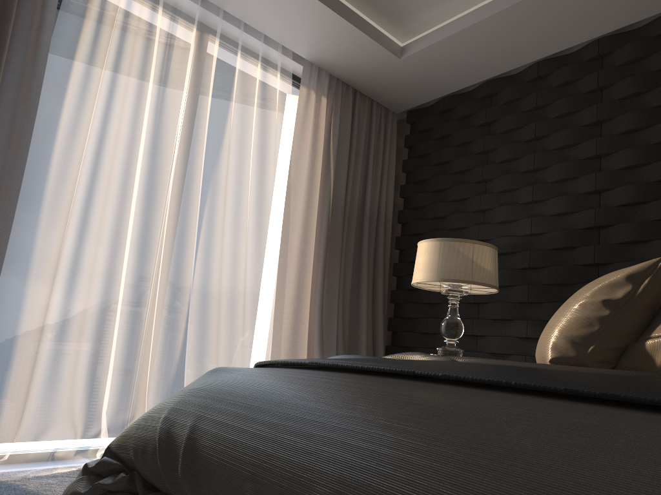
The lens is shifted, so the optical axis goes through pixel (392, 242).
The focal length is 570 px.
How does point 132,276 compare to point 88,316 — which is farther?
point 132,276

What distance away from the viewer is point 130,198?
9.15 feet

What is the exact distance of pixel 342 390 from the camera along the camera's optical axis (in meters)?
1.04

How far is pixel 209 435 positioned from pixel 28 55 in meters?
2.17

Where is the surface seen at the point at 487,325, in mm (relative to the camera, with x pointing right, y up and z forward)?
(567, -504, 3427)

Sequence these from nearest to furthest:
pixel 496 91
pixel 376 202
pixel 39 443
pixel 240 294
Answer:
pixel 39 443 → pixel 240 294 → pixel 496 91 → pixel 376 202

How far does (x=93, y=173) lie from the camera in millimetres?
2723

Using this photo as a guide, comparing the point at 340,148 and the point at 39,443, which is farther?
the point at 340,148

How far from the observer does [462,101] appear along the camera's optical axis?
3998 millimetres

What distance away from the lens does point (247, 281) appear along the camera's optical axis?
11.1 ft

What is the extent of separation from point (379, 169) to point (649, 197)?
2019 millimetres

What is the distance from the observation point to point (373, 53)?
11.8ft

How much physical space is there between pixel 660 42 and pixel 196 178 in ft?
8.39

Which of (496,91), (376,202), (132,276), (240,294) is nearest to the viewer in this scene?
(132,276)

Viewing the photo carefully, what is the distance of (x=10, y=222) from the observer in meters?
2.37

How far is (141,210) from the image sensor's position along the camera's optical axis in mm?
2920

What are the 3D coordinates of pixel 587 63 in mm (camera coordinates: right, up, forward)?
(1117, 1027, 3265)

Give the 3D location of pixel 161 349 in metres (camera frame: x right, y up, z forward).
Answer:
(-1.21, -0.56, 2.96)

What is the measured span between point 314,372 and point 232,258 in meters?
2.15

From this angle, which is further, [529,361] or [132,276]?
[529,361]

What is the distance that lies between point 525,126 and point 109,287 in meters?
2.49

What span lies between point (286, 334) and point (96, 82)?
5.71 feet

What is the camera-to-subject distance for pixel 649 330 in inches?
66.0
